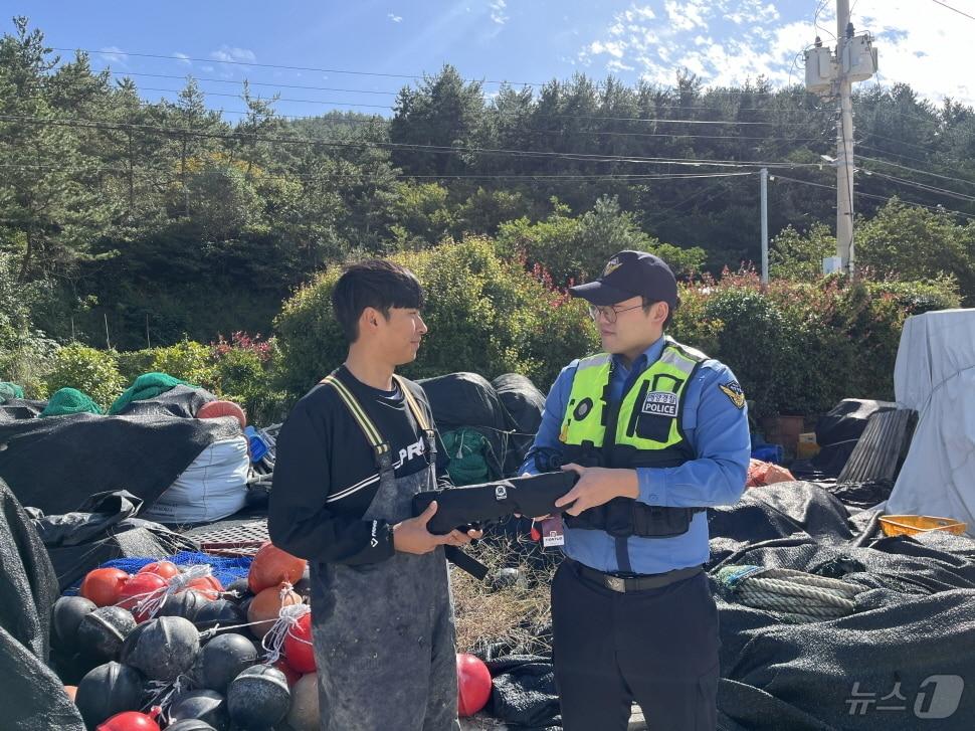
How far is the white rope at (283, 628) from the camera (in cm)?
381.2
